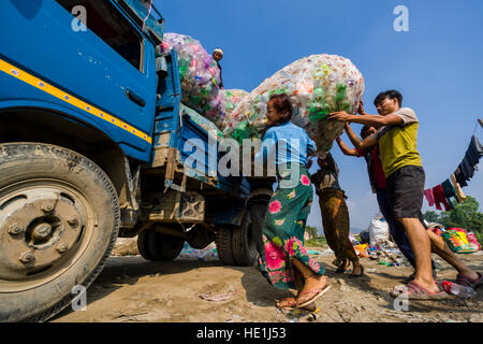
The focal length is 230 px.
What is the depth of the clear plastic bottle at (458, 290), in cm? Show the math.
Endpoints: (440, 284), (476, 293)
True span ≈ 27.3 cm
Apparent span = sqrt((476 - 440)^2 + (293 - 284)^2) = 37 px
Distance = focal length * true span / apparent span = 230 * 27.3 / 37 = 169.7 cm
